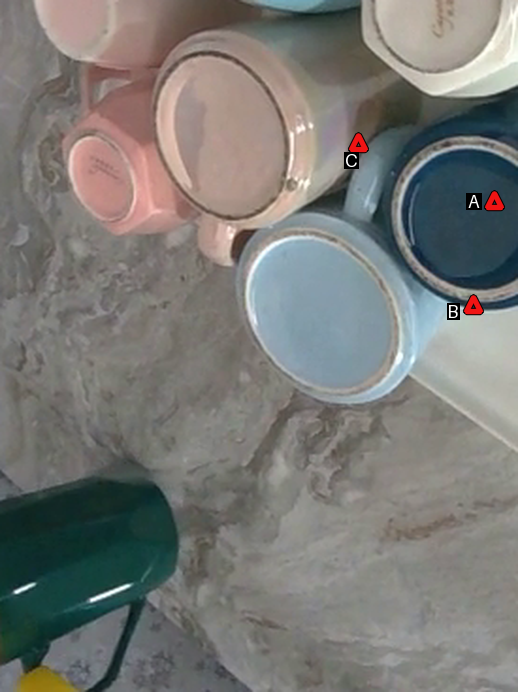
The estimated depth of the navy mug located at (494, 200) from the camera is 29 centimetres.
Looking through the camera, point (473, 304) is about 31 centimetres away.
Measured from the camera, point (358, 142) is 32 centimetres away.
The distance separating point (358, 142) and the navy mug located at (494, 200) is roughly 7 centimetres.
